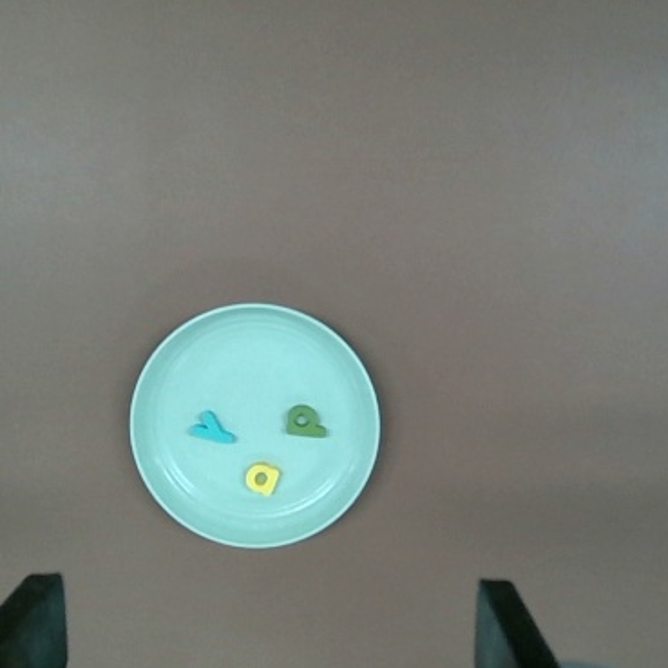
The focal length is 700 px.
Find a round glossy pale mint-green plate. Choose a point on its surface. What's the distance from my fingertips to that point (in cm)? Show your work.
Where the fingertips would meet: pixel (276, 594), depth ≈ 16.4 cm
Round glossy pale mint-green plate: pixel (252, 473), depth ≈ 57.7 cm
Forward = object depth - fingertip depth = 57.7 - 16.4 = 41.3 cm
Right of the fingertips ≈ -4.7 cm
Down from the fingertips ≈ 5.0 cm
Straight-line distance = sqrt(forward^2 + right^2 + down^2) = sqrt(41.3^2 + (-4.7)^2 + 5.0^2) = 41.9 cm
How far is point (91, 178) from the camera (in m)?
0.557
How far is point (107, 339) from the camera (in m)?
0.573
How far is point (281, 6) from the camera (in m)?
0.540
